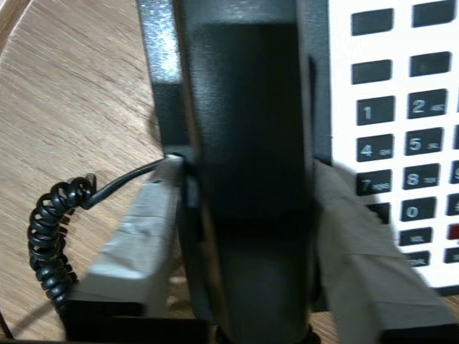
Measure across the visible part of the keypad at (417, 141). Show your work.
Actual span ≈ 1.4 cm
Endpoints: (405, 143), (442, 139)
Apparent span = √((442 − 405)² + (143 − 139)²) = 37 px
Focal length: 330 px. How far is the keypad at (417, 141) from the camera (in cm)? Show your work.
Distance = focal length × actual span ÷ apparent span = 330 × 1.4 ÷ 37 = 12.5 cm
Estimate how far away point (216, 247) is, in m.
0.121
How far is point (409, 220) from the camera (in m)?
0.145
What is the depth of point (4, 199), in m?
0.188
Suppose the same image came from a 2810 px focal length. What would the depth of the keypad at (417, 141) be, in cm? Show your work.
Distance = focal length × actual span ÷ apparent span = 2810 × 1.4 ÷ 37 = 106.3 cm
